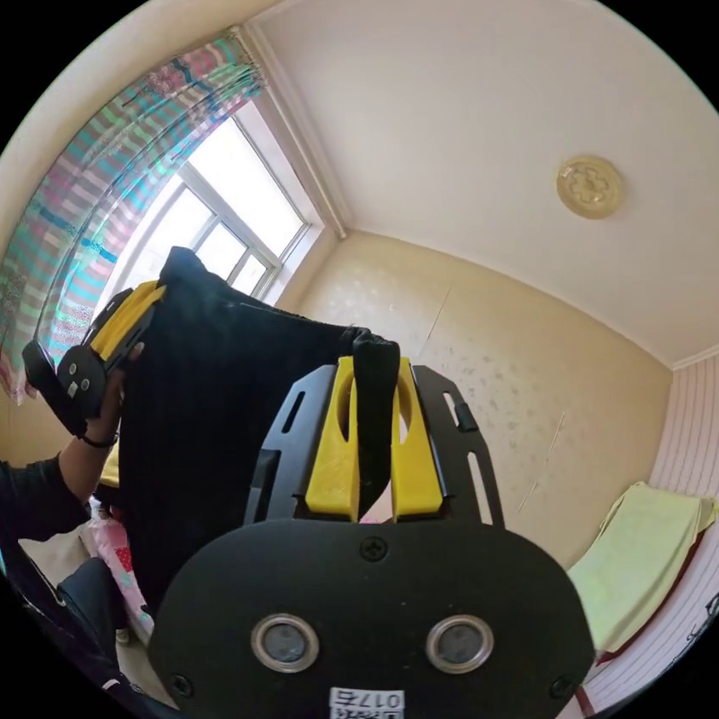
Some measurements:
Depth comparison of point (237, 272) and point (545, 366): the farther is point (237, 272).
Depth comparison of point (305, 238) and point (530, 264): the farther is point (305, 238).
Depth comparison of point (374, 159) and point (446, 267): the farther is point (446, 267).
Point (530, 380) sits 1.57m from the camera.
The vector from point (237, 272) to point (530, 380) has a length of 2.74m.
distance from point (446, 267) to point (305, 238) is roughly 1.52m
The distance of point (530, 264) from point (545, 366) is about 0.85m.
